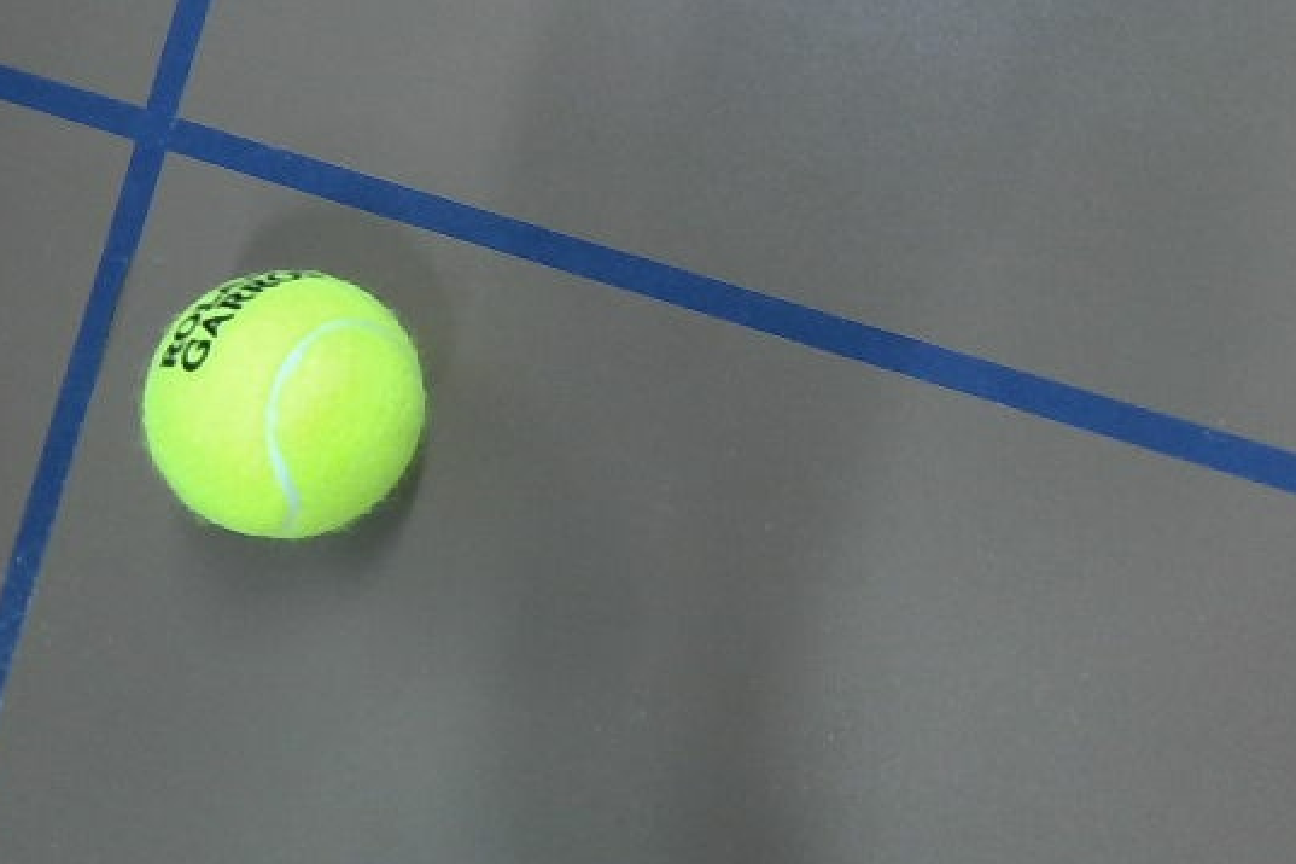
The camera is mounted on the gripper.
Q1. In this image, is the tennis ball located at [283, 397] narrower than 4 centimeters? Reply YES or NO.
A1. NO

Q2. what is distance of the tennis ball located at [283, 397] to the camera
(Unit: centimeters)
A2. 26 centimeters from the camera.

